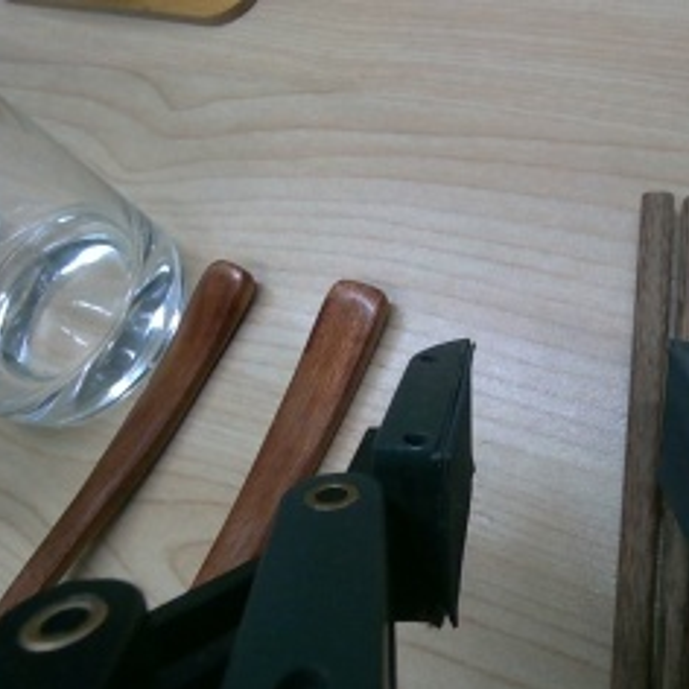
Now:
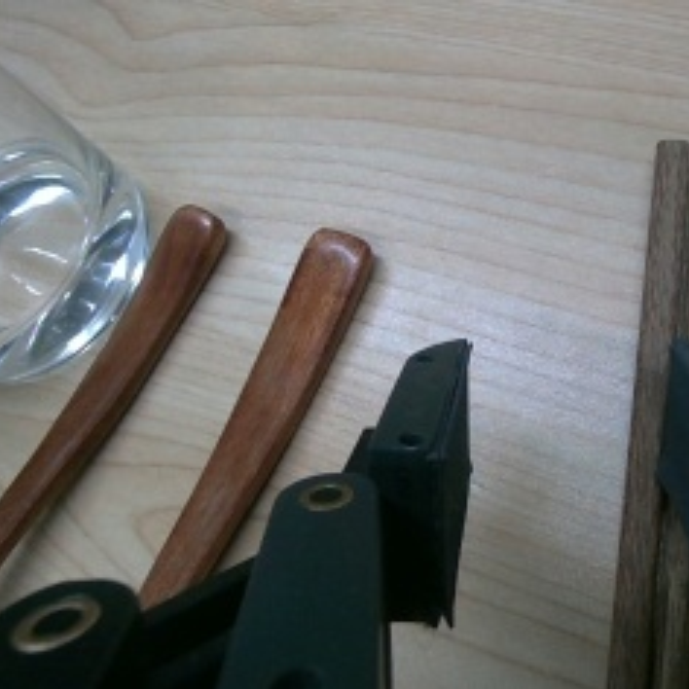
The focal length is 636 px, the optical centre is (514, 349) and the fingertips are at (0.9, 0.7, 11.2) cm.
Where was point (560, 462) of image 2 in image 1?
[563, 494]
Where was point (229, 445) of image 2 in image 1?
[256, 481]
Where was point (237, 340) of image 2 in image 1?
[265, 384]
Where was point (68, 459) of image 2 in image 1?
[109, 497]
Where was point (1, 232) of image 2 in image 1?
[53, 288]
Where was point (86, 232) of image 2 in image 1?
[129, 286]
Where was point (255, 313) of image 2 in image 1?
[281, 359]
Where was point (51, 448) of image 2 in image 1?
[94, 487]
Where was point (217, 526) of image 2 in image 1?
[245, 558]
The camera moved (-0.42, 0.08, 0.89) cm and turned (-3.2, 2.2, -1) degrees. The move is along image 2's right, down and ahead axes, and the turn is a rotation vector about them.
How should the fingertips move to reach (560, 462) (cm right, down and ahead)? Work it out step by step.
Same point in image 1: (563, 494)
Lens distortion: small
With the camera's turn undone = (563, 494) rotated by (3.2, -2.2, 1) degrees = (536, 457)
Parallax in x = 536 - 560 = -24 px
Pixels from centre = 536 - 514 = 22 px
Depth = (focal length * move right - pixels from centre * move ahead) / parallax = (636 * (-0.42) - 22 * 0.89) / (-24) = (-267.12 - 19.58) / (-24) = -286.7 / (-24) = 11.9 cm
Right of the camera = (x - centre x) * depth / focal length = (560 - 514) * 11.9 / 636 = 0.9 cm
Down from the camera = (y - centre y) * depth / focal length = (462 - 349) * 11.9 / 636 = 2.1 cm
Offset = (right, down, depth) - fingertips = (0.9, 2.1, 11.9) - (0.9, 0.7, 11.2) = (0.0, 1.4, 0.7) cm
Would the fingertips close on that exact spot? maybe
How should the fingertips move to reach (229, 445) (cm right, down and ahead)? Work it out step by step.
Same point in image 1: (256, 481)
Lens distortion: small
With the camera's turn undone = (256, 481) rotated by (3.2, -2.2, 1) degrees = (228, 441)
Parallax in y = 441 - 445 = -4 px, too small to triangulate
Estimated depth ≈ 12.9 cm
Right of the camera = (x - centre x) * depth / focal length = (229 - 514) * 12.9 / 636 = -5.8 cm
Down from the camera = (y - centre y) * depth / focal length = (445 - 349) * 12.9 / 636 = 1.9 cm
Offset = (right, down, depth) - fingertips = (-5.8, 1.9, 12.9) - (0.9, 0.7, 11.2) = (-6.7, 1.2, 1.7) cm
Would the fingertips close on that exact spot? no
